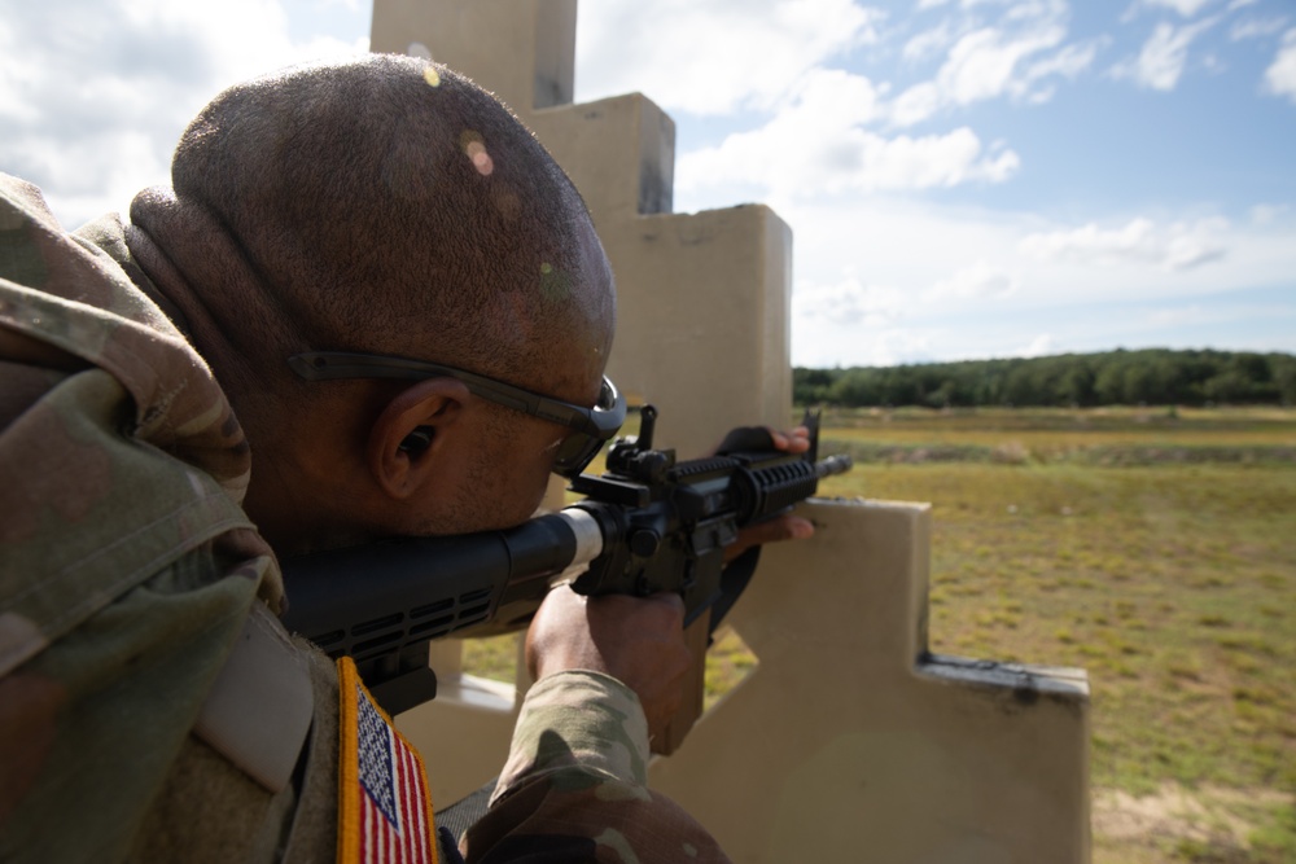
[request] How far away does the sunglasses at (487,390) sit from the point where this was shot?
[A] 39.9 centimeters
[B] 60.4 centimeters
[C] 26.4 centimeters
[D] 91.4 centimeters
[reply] [A]
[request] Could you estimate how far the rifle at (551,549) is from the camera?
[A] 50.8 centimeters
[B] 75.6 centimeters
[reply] [A]
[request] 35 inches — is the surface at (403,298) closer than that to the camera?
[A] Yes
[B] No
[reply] [A]
